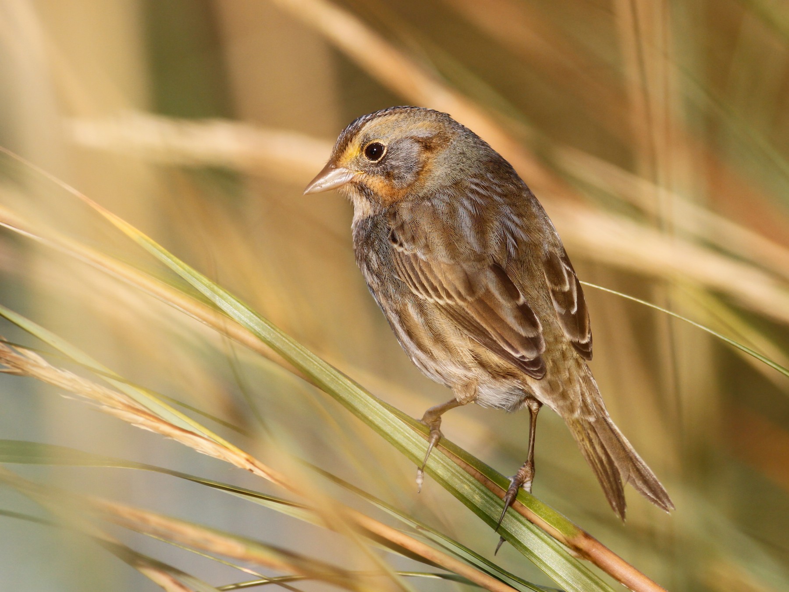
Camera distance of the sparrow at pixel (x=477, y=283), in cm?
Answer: Somewhere near 25.4 cm.
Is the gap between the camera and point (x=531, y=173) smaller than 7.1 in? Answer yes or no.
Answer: no
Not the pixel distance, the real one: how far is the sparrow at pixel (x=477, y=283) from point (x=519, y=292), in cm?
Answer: Somewhere around 1.0 cm.
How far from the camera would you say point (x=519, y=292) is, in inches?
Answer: It's 9.9 in away.
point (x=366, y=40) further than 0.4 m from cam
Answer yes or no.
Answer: no
